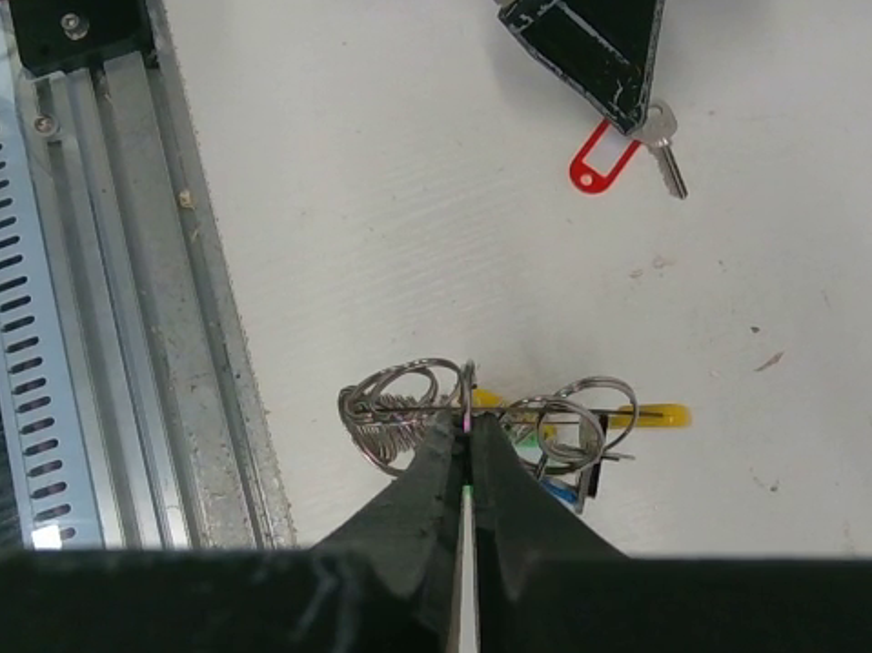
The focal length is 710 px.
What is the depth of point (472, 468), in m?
0.111
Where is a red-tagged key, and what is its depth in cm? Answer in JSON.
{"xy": [608, 148], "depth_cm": 34.9}
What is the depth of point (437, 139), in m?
0.356
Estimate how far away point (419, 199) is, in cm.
35.1
